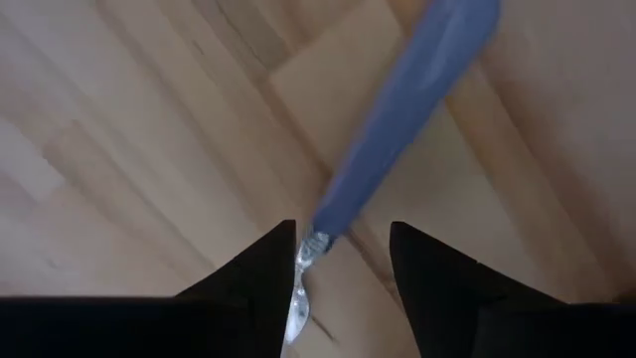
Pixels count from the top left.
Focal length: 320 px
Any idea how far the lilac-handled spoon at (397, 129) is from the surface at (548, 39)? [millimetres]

44 mm

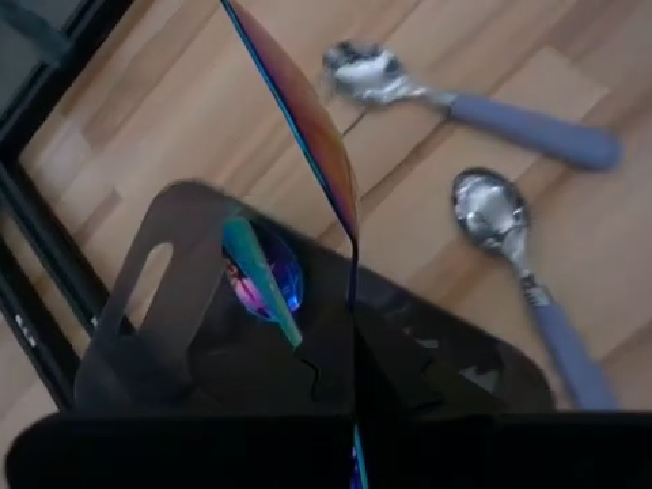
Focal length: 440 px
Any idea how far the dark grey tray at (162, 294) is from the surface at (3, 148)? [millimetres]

188 mm

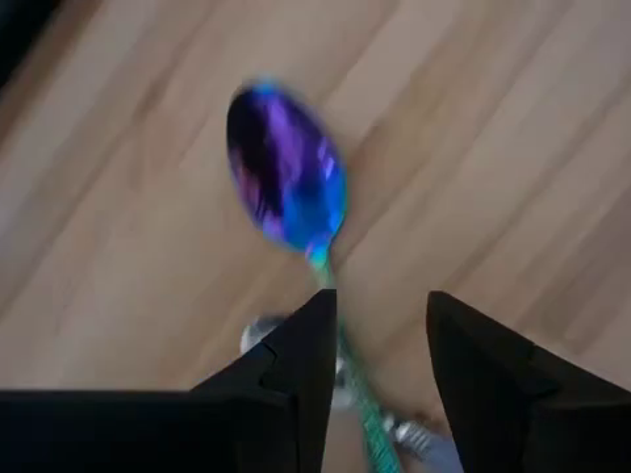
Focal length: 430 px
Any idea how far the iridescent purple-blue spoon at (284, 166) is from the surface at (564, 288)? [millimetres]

109 mm

